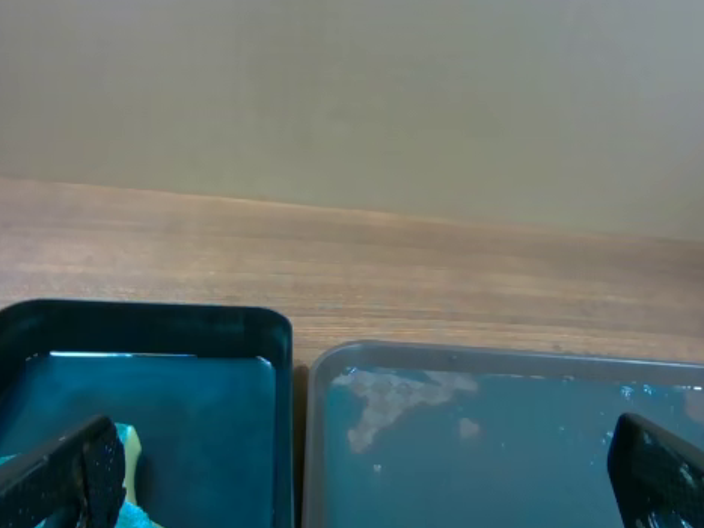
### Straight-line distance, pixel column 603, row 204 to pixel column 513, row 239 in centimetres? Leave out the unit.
14.8

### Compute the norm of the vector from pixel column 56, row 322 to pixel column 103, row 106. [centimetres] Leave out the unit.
30.7

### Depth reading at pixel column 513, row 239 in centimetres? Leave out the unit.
60.4

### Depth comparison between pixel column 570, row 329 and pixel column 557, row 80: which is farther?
pixel column 557, row 80

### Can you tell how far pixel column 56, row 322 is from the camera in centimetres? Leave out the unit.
33.3

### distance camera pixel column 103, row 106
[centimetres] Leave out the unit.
54.2

